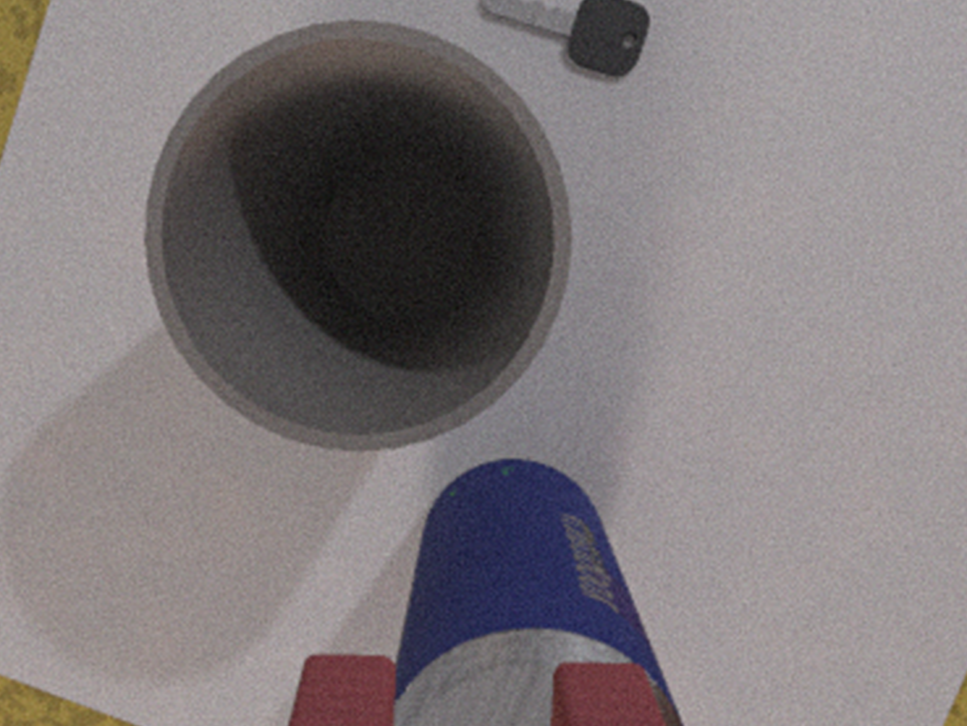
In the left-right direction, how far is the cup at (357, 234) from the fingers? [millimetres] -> Left: 27 millimetres
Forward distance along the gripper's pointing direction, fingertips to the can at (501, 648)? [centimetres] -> 4.9 centimetres
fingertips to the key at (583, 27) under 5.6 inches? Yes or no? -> No
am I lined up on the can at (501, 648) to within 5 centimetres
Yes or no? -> Yes
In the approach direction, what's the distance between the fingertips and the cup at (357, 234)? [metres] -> 0.184 metres
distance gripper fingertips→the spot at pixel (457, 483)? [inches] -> 6.7 inches
